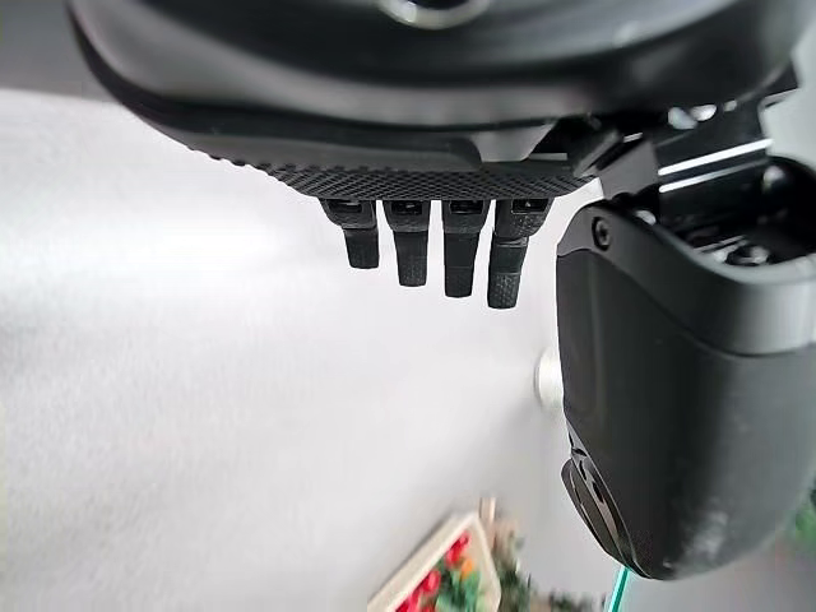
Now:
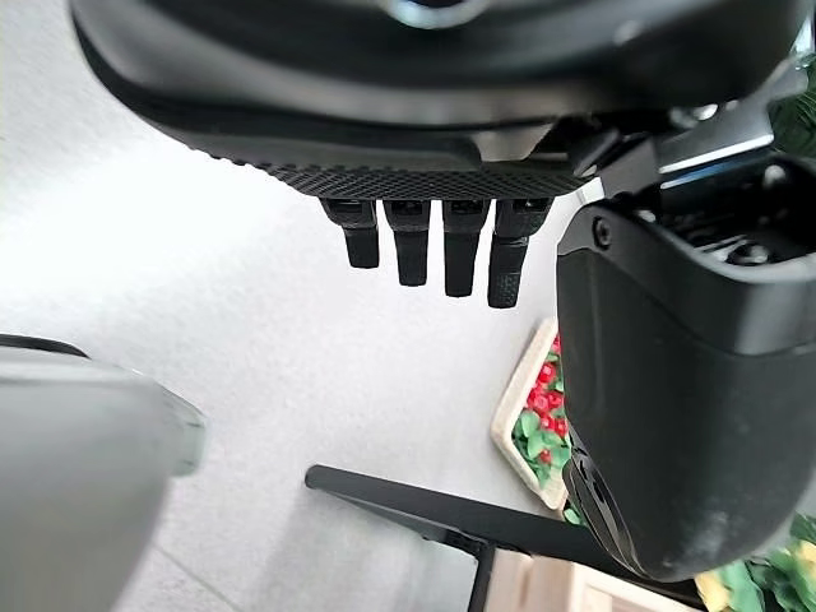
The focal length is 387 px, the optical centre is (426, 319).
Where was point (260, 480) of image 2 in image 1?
out of view
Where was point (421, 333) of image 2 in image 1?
[292, 519]
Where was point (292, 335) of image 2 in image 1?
[132, 508]
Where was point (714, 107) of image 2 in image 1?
on the gripper
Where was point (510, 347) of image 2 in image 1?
[401, 543]
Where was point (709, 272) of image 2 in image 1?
on the gripper
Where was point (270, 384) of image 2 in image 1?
[82, 556]
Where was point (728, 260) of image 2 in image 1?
on the gripper
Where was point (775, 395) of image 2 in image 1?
on the gripper
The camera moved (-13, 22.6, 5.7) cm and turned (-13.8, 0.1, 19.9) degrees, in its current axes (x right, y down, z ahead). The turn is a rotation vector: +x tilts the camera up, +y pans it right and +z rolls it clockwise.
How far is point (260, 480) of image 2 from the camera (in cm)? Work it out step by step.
Match in image 1: out of view, so can't triangulate
Depth by eye ≈ 48.3 cm
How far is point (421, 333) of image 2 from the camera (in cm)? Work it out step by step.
Match in image 1: (292, 519)
Lens distortion: small
Without the rotation = (292, 519) rotated by (13.8, -0.1, -19.9) degrees = (358, 443)
Shift in y = 443 − 333 = 110 px
Pixels from centre = 443 − 319 = 124 px
Depth = (focal length × move down − pixels from centre × move ahead) / shift = (387 × 22.6 − 124 × 5.7) / 110 = (8746.2 − 706.8) / 110 = 8039.4 / 110 = 73.1 cm
